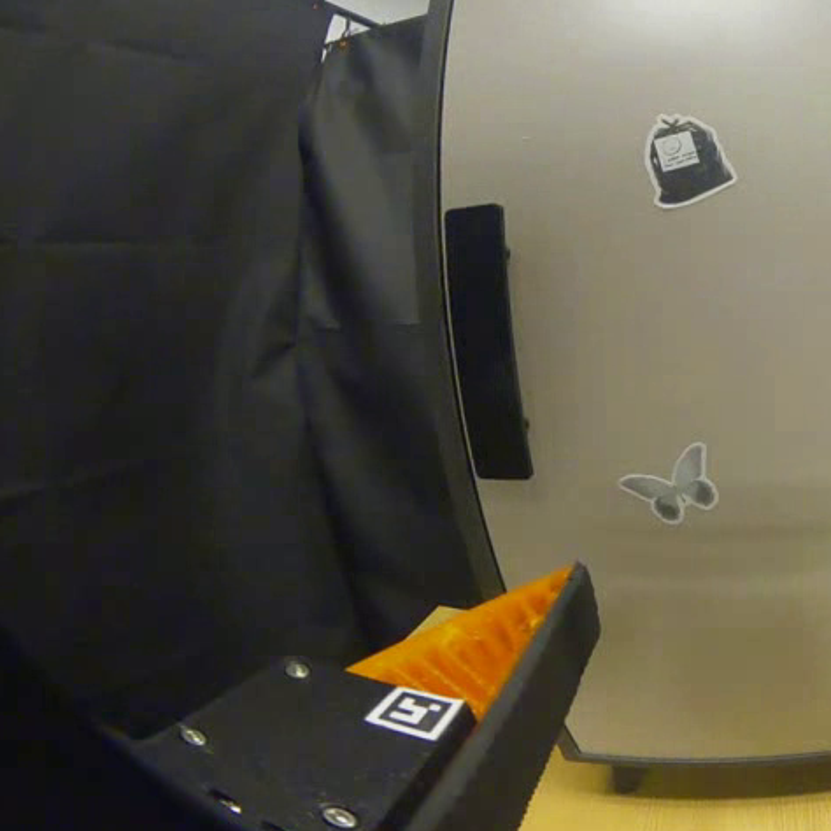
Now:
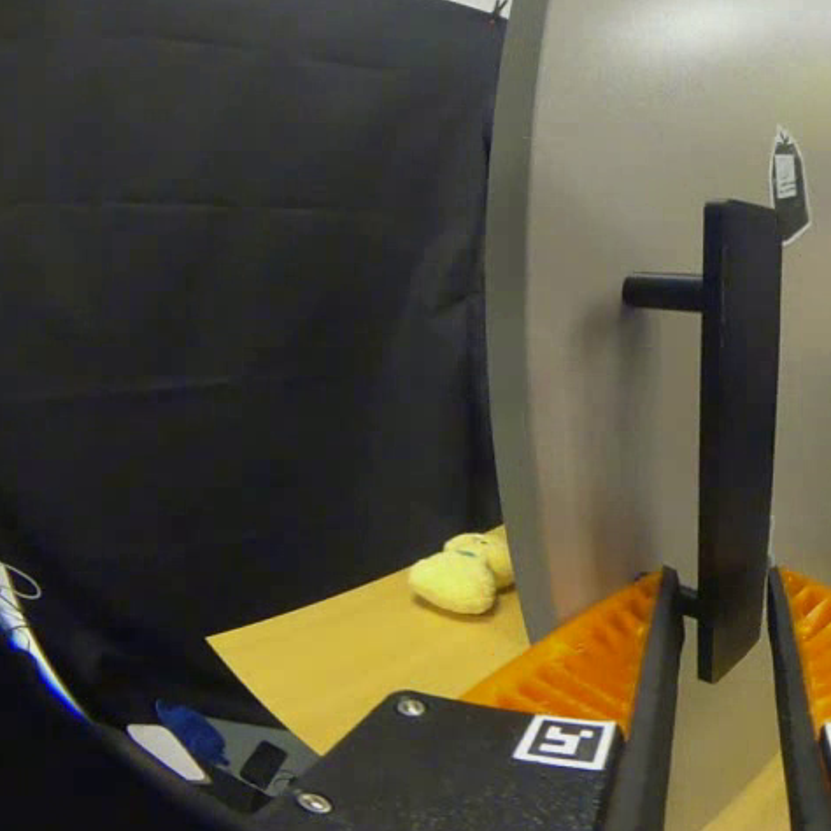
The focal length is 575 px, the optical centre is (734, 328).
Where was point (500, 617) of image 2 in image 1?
hidden
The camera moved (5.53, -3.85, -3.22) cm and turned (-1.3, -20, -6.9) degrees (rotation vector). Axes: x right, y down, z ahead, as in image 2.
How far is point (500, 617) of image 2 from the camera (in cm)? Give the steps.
Same point in image 1: hidden, so can't triangulate
Depth by eye: about 64.8 cm
